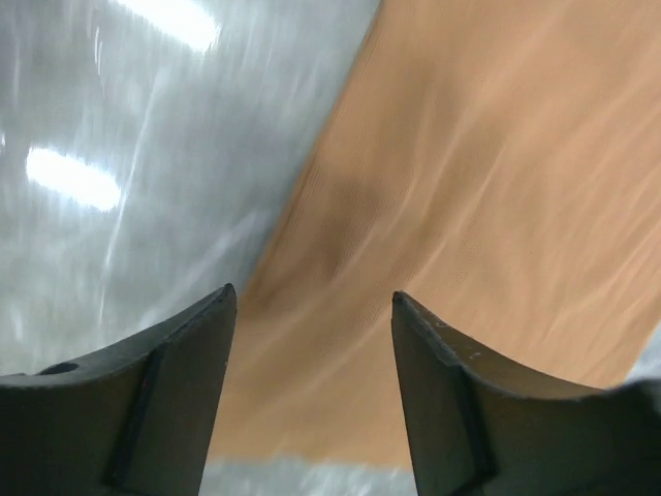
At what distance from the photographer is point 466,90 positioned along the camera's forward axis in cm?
21.5

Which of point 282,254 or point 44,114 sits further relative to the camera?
point 282,254

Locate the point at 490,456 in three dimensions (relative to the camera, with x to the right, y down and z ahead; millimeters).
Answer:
(25, 32, 62)

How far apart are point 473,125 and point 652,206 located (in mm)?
178

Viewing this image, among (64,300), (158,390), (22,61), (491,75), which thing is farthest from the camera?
(491,75)

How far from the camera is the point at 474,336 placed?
286 millimetres

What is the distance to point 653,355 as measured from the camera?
37.3 centimetres

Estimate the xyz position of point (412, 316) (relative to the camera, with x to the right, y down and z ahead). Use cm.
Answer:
(2.4, 1.9, 11.7)

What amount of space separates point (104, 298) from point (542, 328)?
29.7 cm

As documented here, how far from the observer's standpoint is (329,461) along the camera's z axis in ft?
0.939

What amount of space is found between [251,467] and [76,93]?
9.32 inches

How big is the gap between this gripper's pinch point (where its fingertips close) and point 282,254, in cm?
7.1

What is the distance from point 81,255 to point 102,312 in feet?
0.102

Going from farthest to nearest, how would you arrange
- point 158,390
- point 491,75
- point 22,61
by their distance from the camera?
1. point 491,75
2. point 22,61
3. point 158,390

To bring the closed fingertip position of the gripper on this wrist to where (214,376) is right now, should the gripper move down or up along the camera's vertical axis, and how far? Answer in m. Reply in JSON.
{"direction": "down", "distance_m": 0.021}

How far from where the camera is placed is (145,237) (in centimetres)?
19.1

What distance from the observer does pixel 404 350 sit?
0.419ft

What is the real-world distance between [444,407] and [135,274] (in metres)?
0.164

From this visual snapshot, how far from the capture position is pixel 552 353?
1.057 ft

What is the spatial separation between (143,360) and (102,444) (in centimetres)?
1.8

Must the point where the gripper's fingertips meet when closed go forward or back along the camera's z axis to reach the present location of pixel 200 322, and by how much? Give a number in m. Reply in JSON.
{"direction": "back", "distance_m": 0.039}

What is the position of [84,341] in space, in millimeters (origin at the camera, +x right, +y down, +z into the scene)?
(-122, 45, 200)

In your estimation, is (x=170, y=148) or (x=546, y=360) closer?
(x=170, y=148)

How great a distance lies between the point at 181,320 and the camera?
107 mm

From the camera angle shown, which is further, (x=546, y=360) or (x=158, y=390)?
(x=546, y=360)

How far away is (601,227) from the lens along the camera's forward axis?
287 millimetres

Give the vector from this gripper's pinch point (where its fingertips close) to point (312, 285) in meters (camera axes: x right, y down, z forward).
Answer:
(-0.003, 0.002, 0.080)
